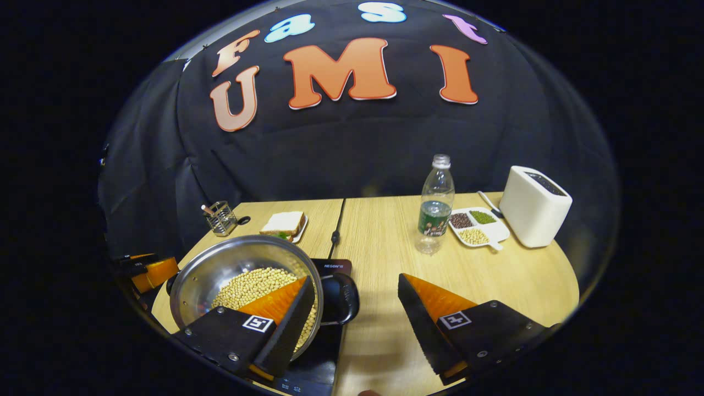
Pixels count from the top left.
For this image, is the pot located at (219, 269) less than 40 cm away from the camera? Yes.
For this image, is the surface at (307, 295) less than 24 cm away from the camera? Yes.
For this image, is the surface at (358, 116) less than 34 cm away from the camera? No.
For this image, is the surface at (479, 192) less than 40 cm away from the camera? No.
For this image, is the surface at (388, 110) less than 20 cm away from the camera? No.
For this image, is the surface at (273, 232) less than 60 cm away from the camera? Yes.
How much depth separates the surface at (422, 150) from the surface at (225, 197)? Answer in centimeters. 9.1
